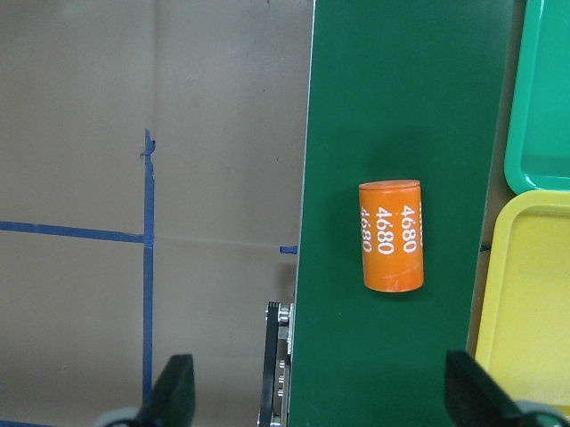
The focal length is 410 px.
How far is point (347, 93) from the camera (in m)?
0.324
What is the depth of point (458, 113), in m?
0.322
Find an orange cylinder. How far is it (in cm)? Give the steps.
Pixel: (390, 204)
Opposite edges: (389, 181), (394, 292)
Size in the image = sqrt((394 - 389)**2 + (292 - 181)**2) = 111 px
True size ~ 8.8 cm
Distance from the camera = focal length * true size / size in the image = 410 * 8.8 / 111 = 32.5 cm
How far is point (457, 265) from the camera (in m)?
0.342
